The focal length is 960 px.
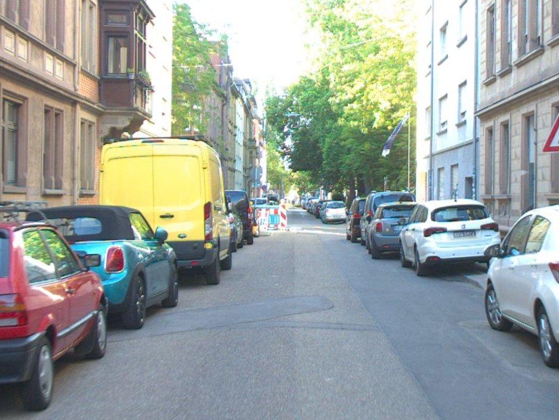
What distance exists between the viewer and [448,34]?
127ft

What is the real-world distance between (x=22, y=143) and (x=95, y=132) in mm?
7444

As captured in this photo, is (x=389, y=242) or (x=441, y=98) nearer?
(x=389, y=242)

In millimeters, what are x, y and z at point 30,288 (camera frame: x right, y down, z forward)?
(-1755, 527, 6897)

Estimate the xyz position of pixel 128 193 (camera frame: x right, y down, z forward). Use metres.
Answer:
(-2.59, -0.28, 16.66)

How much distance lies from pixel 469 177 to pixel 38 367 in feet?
91.5

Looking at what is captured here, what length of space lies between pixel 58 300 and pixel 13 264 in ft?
1.64

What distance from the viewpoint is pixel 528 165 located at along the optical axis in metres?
24.8

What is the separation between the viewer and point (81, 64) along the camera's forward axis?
89.1 ft

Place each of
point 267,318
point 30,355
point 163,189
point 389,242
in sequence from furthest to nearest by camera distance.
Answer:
point 389,242 > point 163,189 > point 267,318 > point 30,355

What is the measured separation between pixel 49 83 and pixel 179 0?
113 feet

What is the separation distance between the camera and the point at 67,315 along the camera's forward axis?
772cm

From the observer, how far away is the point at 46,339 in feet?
23.1

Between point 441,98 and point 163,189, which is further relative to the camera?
point 441,98

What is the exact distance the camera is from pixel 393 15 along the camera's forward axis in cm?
5257

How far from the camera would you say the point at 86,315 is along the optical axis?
28.2ft

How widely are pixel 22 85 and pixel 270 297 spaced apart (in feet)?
31.6

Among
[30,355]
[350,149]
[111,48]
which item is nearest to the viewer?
[30,355]

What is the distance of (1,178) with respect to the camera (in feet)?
66.2

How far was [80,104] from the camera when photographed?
2705 centimetres

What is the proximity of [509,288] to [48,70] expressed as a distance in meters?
15.7

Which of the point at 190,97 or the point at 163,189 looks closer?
the point at 163,189

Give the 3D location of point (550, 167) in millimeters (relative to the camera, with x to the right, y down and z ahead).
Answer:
(6435, -960, 22584)
